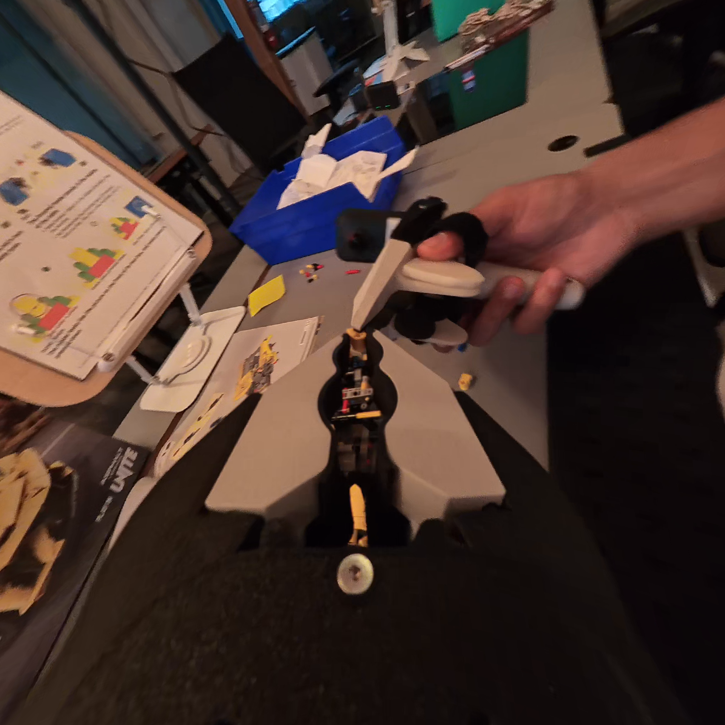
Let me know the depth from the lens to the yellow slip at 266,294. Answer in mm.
around 576 mm

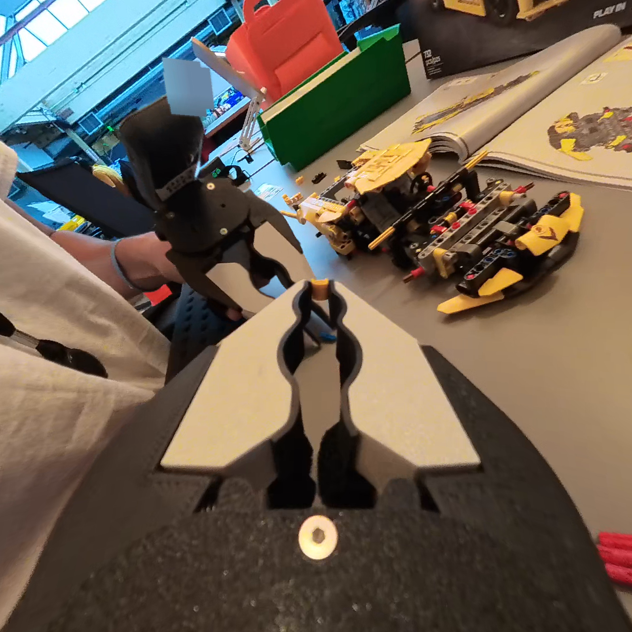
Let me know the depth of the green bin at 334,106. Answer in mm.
around 581 mm

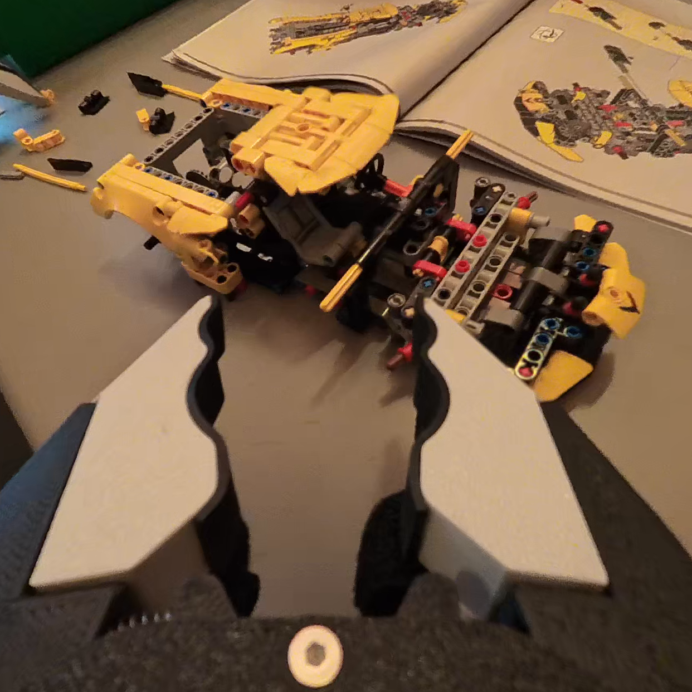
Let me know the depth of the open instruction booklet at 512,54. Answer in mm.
around 293 mm

